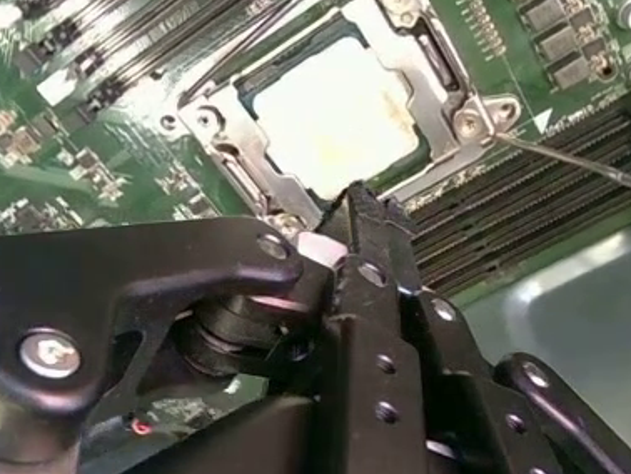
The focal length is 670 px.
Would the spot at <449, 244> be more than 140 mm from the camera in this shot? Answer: Yes
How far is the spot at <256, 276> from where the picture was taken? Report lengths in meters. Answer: About 0.104 m from the camera.
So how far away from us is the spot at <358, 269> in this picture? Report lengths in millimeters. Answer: It's 122 mm away.
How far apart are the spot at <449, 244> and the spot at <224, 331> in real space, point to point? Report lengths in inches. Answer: They're about 5.7 in apart.
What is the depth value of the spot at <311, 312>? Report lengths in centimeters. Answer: 11.2 cm or so.
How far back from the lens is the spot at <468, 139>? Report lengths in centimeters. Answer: Estimated at 21.3 cm.
